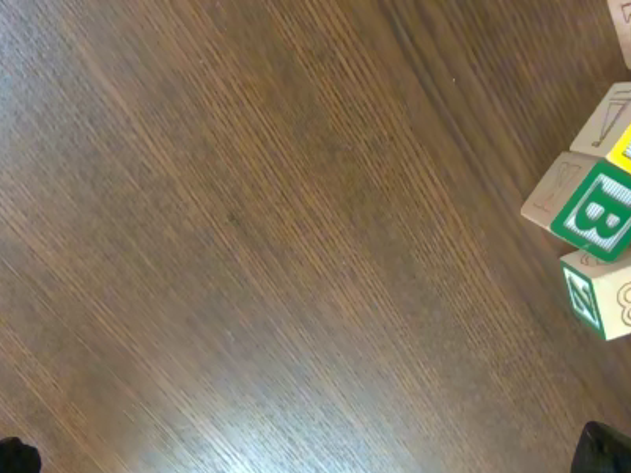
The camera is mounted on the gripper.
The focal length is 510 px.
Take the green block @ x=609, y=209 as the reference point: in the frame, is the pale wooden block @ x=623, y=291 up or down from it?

down

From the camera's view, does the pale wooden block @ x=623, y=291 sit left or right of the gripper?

right

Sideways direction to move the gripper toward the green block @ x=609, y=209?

right

